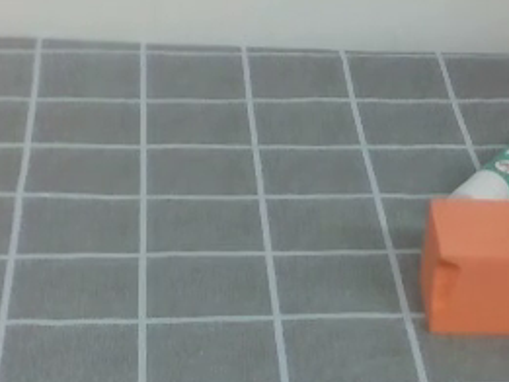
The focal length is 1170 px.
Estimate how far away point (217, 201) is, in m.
0.496
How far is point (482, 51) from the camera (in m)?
0.622
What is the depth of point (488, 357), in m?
0.433
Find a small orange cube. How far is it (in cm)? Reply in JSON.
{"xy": [482, 258], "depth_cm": 42.0}
